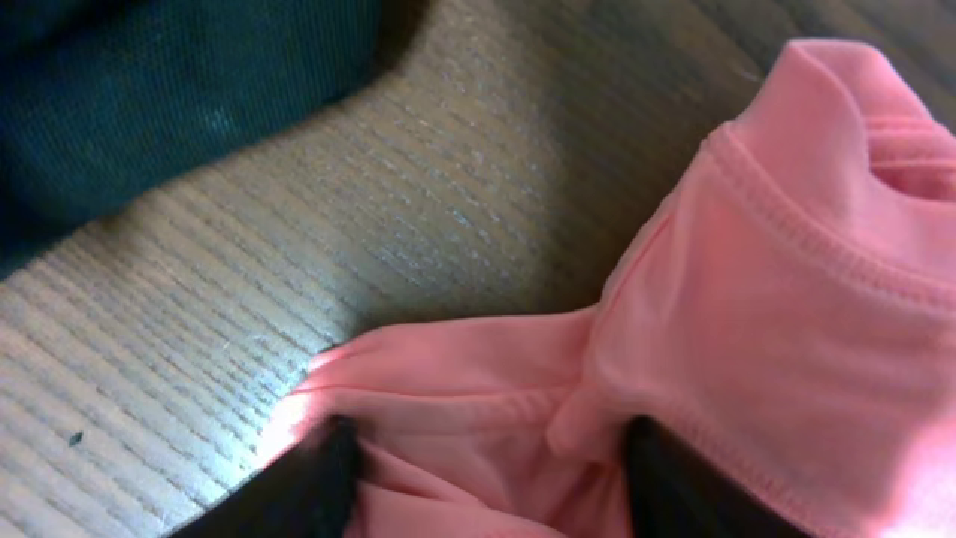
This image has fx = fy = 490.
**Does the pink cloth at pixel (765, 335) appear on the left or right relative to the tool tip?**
Right.

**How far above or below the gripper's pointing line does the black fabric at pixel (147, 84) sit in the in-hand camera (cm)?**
6.5 centimeters up.

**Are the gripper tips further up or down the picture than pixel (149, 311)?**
Down.

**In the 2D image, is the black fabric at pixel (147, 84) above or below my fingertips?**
Above.

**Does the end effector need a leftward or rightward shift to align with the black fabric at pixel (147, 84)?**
Left.

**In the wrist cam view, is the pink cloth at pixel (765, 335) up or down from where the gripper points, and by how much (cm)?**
2.4 centimeters up.

